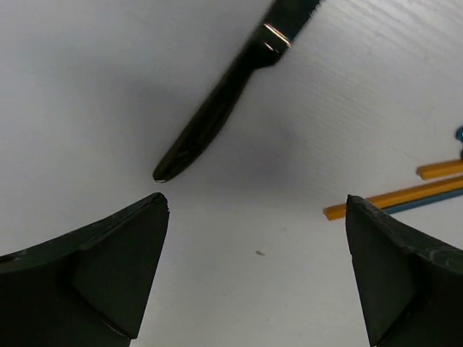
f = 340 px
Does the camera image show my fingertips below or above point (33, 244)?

Above

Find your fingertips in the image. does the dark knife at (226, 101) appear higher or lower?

Higher

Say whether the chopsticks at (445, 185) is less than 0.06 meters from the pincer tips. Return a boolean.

False

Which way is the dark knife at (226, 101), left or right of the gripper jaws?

Left

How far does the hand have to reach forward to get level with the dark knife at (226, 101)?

6.2 centimeters

